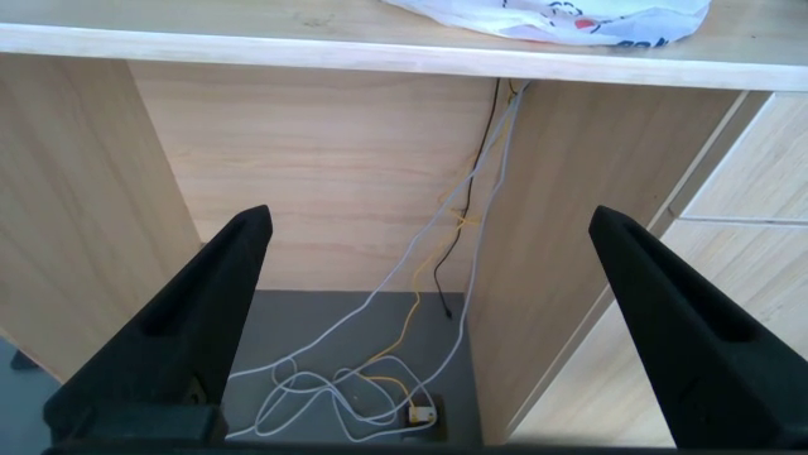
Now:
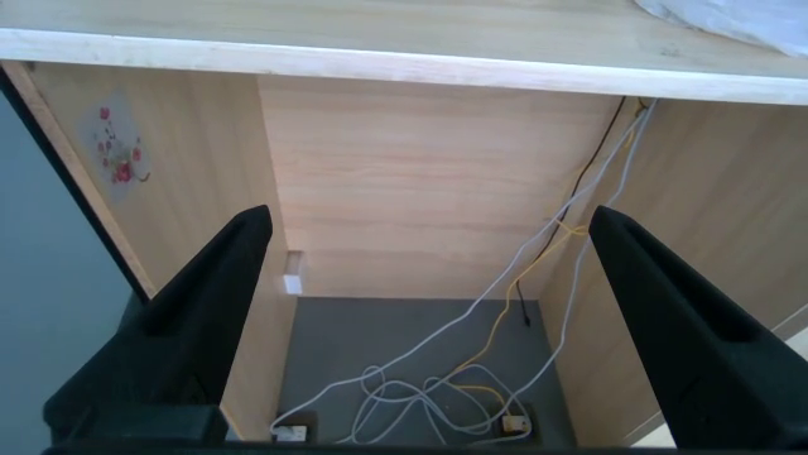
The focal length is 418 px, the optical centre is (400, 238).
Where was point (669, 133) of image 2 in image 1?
[535, 119]
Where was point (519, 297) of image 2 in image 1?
[437, 290]
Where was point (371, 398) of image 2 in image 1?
[279, 389]
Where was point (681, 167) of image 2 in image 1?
[542, 153]
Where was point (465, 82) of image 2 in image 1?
[89, 48]
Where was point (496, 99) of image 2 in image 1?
[372, 87]
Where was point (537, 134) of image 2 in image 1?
[421, 123]
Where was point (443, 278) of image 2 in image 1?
[362, 270]
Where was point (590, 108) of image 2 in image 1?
[471, 95]
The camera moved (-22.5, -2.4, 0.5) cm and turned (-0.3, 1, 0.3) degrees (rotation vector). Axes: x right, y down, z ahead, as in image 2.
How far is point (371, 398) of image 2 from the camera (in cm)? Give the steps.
Same point in image 1: (279, 389)
Lens distortion: small
Without the rotation = (279, 389) rotated by (0.3, -1, -0.3) degrees = (272, 388)
Parallax in x = 272 - 371 = -99 px
Pixels from centre = 272 - 400 = -128 px
Depth = (focal length * move right - pixels from centre * move ahead) / parallax = (418 * (-22.5) - (-128) * 0.5) / (-99) = (-9405 - (-64)) / (-99) = -9341 / (-99) = 94.4 cm
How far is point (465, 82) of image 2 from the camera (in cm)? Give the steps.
Same point in image 1: (89, 48)
Lens distortion: small
Without the rotation = (89, 48) rotated by (0.3, -1, -0.3) degrees = (76, 44)
Parallax in x = 76 - 465 = -389 px
Pixels from centre = 76 - 400 = -324 px
Depth = (focal length * move right - pixels from centre * move ahead) / parallax = (418 * (-22.5) - (-324) * 0.5) / (-389) = (-9405 - (-162)) / (-389) = -9243 / (-389) = 23.8 cm
